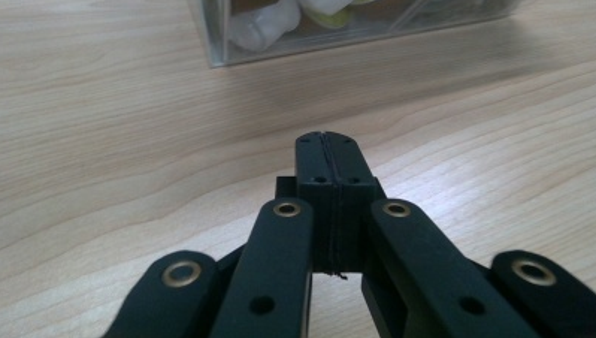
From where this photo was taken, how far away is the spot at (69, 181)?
16.1 centimetres
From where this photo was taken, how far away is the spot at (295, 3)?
17.5 centimetres
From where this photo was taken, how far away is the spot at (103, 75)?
20.0 centimetres
